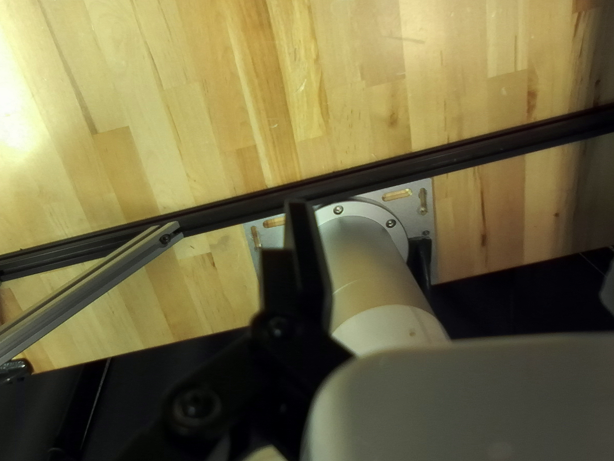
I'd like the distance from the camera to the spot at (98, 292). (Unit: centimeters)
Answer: about 41.7 cm
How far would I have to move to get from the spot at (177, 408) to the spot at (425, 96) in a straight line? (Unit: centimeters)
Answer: about 44.6 cm
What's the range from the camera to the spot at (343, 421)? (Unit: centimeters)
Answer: about 7.0 cm
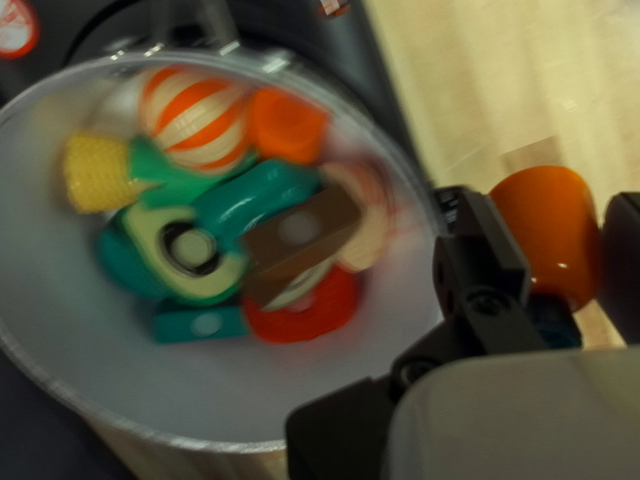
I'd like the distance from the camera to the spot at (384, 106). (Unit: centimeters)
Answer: about 28.9 cm
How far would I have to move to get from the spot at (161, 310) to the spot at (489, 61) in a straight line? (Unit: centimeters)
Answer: about 23.4 cm
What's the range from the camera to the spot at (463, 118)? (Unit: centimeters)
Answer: about 34.6 cm
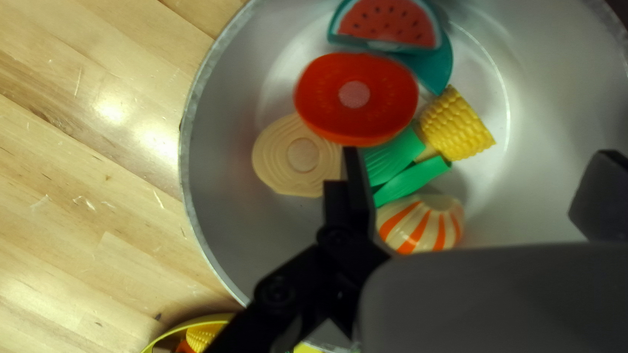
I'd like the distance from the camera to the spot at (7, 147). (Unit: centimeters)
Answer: about 33.5 cm
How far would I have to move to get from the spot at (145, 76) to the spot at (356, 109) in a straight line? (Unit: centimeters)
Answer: about 19.9 cm
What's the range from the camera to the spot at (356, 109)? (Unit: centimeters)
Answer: about 19.3 cm
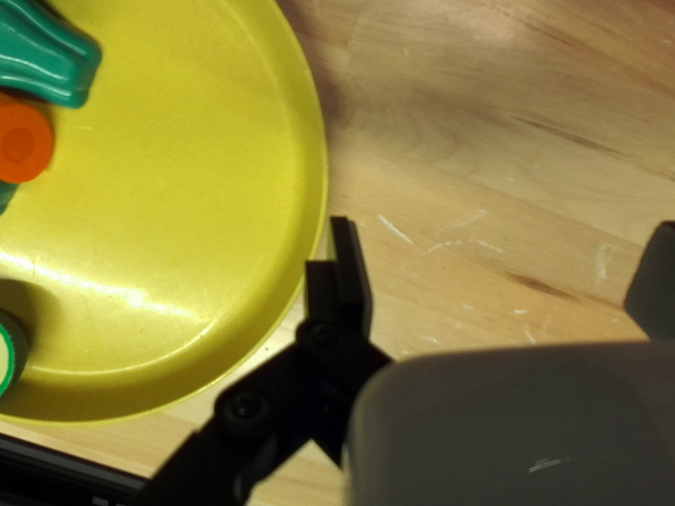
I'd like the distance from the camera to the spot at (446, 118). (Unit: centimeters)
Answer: about 24.8 cm
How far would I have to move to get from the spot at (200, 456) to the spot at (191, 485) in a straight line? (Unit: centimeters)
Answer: about 0.6 cm
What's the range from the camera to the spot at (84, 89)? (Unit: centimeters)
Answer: about 21.5 cm
